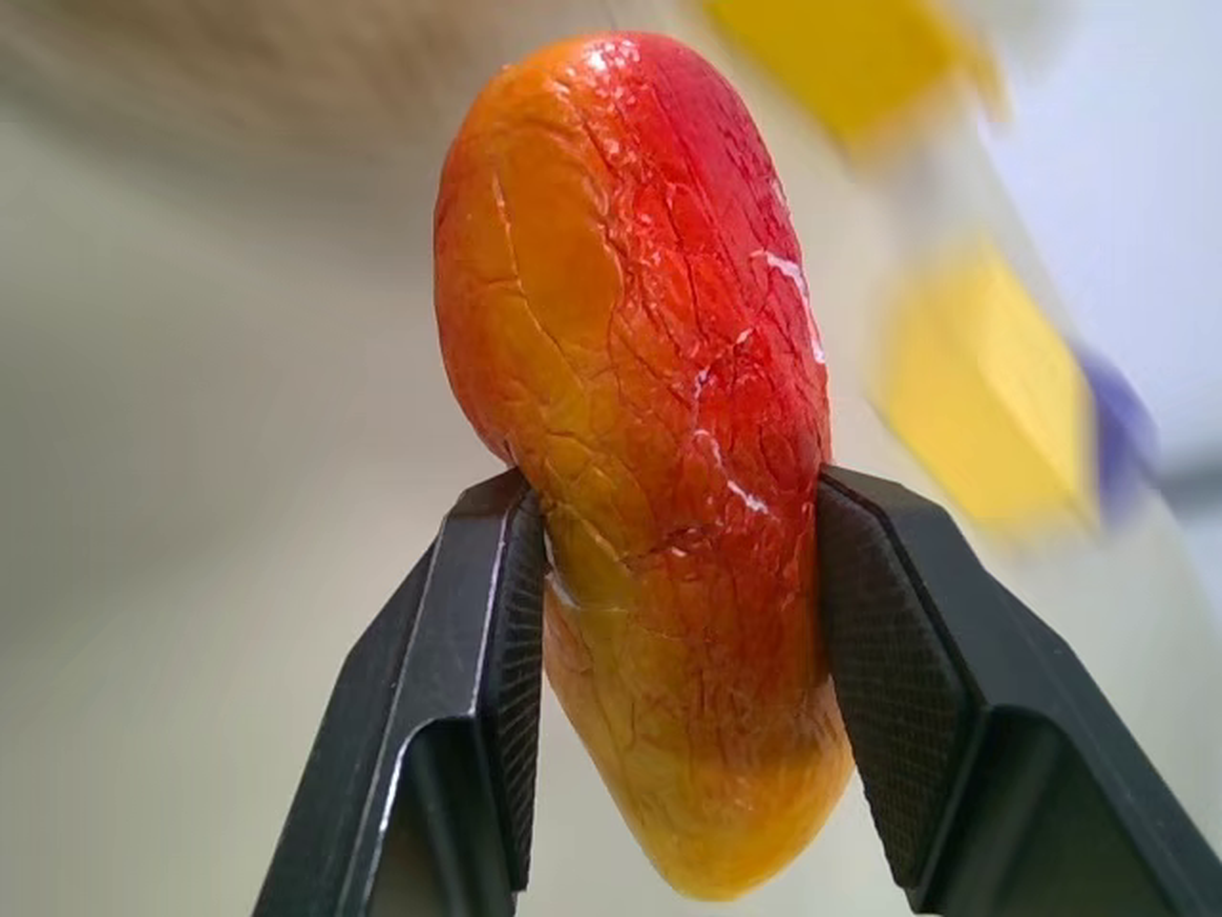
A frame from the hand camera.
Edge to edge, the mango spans 34 millimetres.
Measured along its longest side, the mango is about 101 millimetres.
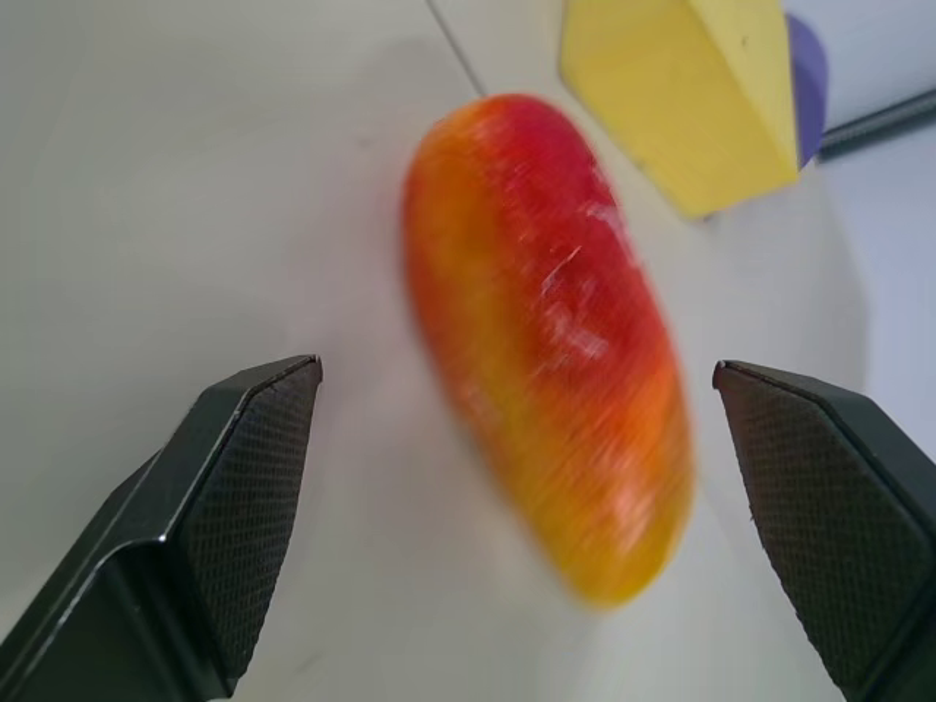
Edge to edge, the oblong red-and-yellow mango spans 51 millimetres.
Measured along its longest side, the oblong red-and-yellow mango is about 114 millimetres.
